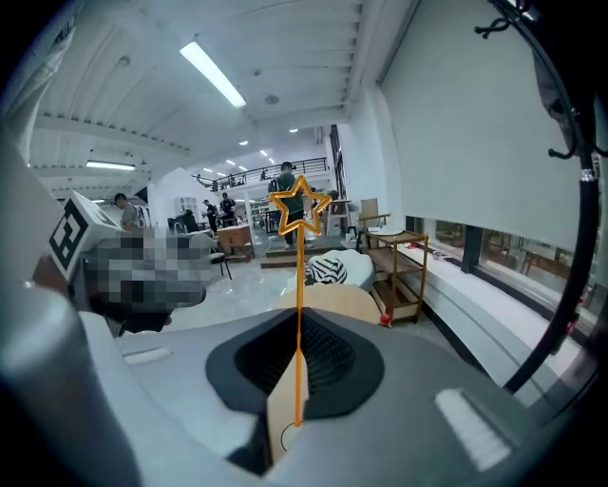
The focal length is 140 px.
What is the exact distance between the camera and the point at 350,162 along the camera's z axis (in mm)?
2813

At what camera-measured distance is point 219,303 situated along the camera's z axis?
4.821ft

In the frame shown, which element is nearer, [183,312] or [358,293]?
[358,293]

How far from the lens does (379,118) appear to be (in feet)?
4.289

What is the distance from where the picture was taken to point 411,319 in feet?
2.866

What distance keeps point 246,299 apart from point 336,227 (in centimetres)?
222.2

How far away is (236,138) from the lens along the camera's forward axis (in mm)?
2558

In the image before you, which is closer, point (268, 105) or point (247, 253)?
point (268, 105)

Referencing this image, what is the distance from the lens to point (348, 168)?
3.087 m

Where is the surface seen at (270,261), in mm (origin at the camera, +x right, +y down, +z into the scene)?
(-533, 426, 2499)

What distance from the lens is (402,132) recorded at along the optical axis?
1160 millimetres

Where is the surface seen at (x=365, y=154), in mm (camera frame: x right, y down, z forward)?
(984, -1250, 1905)

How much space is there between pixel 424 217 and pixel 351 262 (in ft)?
2.812

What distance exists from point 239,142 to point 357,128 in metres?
2.316

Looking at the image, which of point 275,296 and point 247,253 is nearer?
point 275,296

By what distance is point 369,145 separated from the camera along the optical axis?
5.550 feet

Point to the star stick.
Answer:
(298, 319)

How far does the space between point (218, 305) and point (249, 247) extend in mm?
1680
